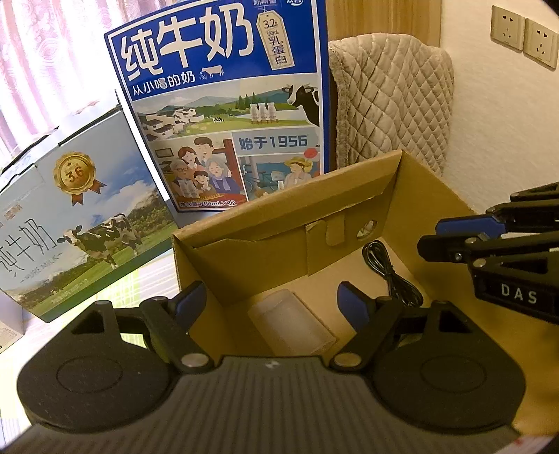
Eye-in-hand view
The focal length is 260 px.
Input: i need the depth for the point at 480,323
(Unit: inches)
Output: 6.6 inches.
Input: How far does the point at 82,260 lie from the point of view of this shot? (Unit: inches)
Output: 10.1 inches.
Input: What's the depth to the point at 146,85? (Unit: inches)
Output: 9.0 inches.
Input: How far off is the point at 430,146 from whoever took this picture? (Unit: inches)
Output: 20.9 inches.
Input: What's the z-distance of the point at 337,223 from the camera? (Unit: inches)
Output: 9.2 inches.
